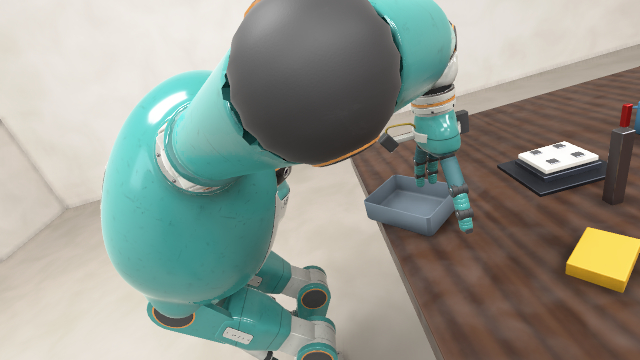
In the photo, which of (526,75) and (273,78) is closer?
(273,78)

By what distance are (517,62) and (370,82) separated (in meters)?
4.109

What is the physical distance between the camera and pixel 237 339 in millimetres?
751

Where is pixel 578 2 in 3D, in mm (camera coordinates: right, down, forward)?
(2611, -1793, 3247)

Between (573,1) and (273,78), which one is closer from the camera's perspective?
(273,78)

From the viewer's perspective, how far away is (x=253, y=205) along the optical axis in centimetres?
60.1

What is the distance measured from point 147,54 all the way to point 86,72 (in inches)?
25.04

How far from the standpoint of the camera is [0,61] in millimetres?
3058

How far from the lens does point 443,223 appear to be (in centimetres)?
60.5

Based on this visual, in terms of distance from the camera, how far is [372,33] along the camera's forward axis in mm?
142

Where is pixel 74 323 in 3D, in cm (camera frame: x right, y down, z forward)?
(-142.6, 83.4, 186.7)

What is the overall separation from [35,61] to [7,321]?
2394 millimetres

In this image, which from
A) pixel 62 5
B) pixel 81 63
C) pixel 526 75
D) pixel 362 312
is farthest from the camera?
pixel 526 75

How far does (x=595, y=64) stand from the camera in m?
3.288

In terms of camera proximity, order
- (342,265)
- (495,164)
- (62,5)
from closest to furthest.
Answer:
(495,164) < (342,265) < (62,5)

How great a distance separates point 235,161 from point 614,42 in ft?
15.684

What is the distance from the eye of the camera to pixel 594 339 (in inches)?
14.31

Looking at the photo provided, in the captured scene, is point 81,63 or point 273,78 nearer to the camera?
point 273,78

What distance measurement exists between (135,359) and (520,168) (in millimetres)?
1763

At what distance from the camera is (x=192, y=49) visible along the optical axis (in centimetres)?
314.7

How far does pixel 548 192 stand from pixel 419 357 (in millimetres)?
845

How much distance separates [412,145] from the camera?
94.4 centimetres

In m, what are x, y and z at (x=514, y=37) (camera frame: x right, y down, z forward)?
(2.023, -1.482, 3.343)
